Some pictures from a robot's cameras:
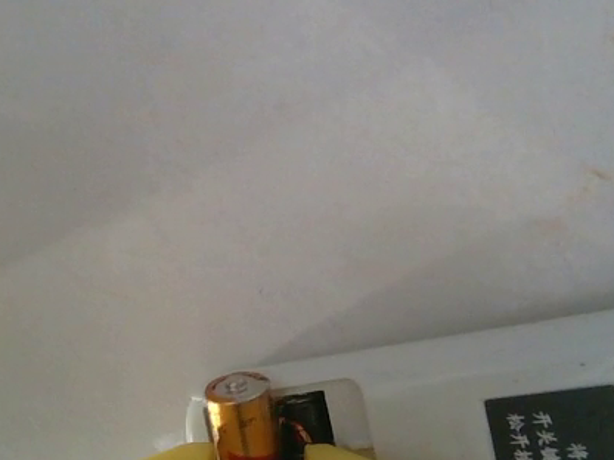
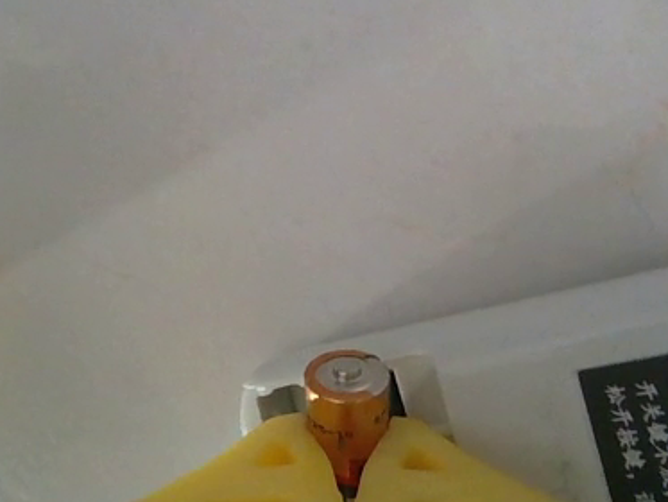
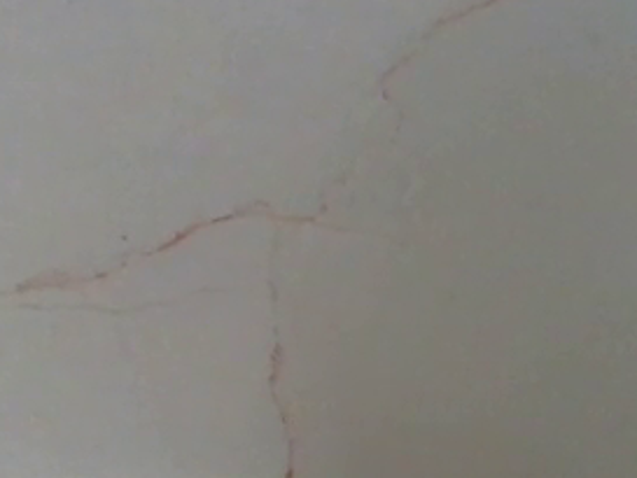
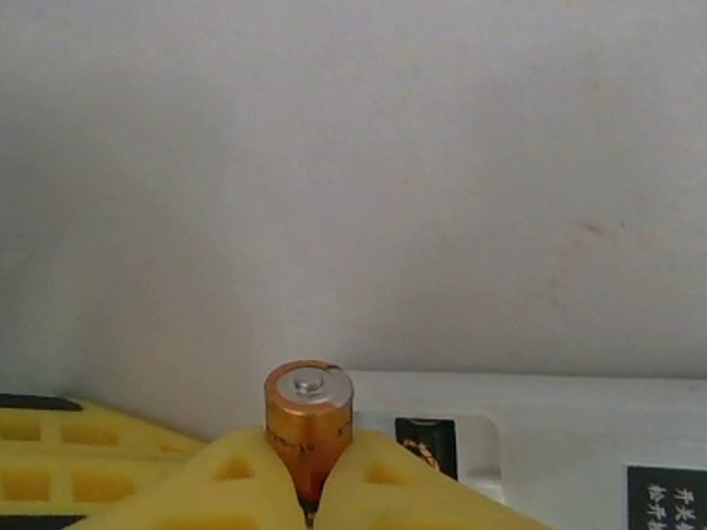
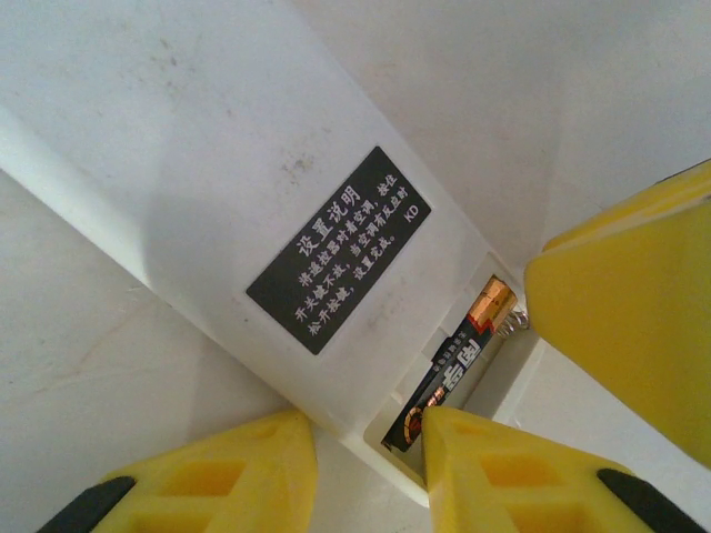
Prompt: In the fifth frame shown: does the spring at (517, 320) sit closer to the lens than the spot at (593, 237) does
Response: Nope.

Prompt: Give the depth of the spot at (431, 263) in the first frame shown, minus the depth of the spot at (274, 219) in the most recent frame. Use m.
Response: 0.03

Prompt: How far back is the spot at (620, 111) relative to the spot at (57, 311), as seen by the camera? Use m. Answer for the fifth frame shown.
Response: 0.07

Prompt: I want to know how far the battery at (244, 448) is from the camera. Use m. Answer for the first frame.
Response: 0.09

